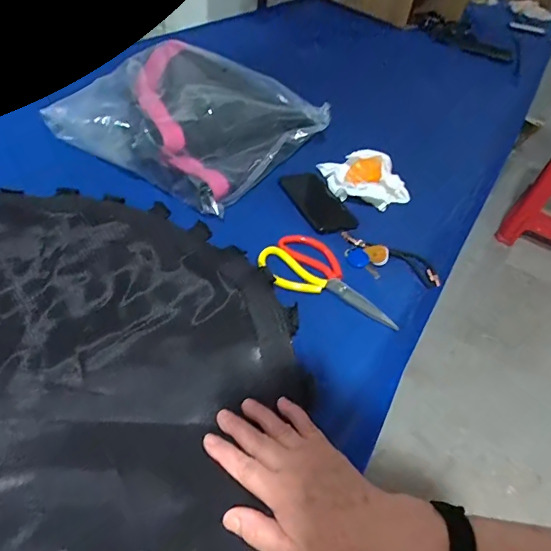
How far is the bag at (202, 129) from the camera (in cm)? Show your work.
Endpoints: (41, 110), (328, 123)
Physical size ≈ 54.1 cm
Size in pixels = √((328 - 41)² + (123 - 110)²) = 287 px
Focal length ≈ 440 px
Distance = focal length × physical size / size in pixels = 440 × 54.1 / 287 = 82.9 cm
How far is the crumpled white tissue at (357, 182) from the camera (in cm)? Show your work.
Endpoints: (328, 187), (392, 164)
Physical size ≈ 12.1 cm
Size in pixels = √((392 - 328)² + (187 - 164)²) = 68 px
Distance = focal length × physical size / size in pixels = 440 × 12.1 / 68 = 78.3 cm
